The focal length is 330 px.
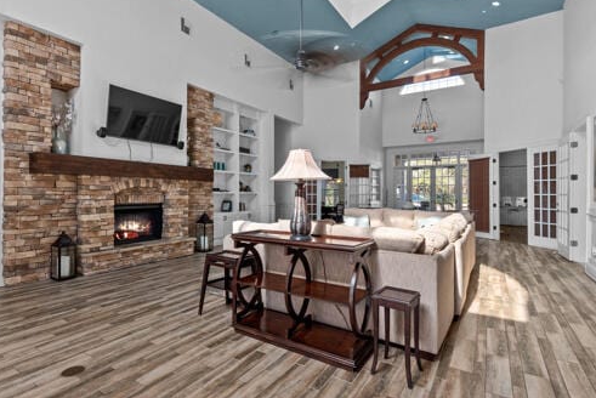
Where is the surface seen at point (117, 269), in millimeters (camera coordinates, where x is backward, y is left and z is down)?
(-4588, 2570, 1004)

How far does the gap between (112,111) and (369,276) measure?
4.36 metres

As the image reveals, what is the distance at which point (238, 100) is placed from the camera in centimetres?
730

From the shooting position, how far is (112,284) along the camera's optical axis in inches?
153

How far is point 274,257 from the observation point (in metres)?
3.08

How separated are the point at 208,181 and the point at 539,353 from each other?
17.6ft

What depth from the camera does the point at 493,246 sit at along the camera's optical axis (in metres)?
7.05

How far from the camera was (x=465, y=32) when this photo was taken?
8215mm

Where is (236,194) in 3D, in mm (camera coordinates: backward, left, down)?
(-7494, 1427, -98)

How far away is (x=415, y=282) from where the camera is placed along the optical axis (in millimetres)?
2397

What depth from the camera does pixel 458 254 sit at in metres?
3.03

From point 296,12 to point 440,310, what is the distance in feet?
21.5

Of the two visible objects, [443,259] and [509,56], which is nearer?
[443,259]

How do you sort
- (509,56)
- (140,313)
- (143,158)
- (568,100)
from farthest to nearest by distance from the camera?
1. (509,56)
2. (568,100)
3. (143,158)
4. (140,313)

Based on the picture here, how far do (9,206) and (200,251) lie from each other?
2.95 meters

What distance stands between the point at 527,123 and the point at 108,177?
319 inches

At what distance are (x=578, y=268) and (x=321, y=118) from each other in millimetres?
6837

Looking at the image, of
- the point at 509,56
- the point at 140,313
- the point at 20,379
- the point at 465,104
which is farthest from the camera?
the point at 465,104

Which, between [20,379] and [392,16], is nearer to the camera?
[20,379]

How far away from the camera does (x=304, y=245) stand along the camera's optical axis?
2.38 m

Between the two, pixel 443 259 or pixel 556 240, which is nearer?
pixel 443 259

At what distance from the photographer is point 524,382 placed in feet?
6.79

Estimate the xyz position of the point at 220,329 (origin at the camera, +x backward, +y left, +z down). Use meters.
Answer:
(-2.70, 0.64, 1.06)
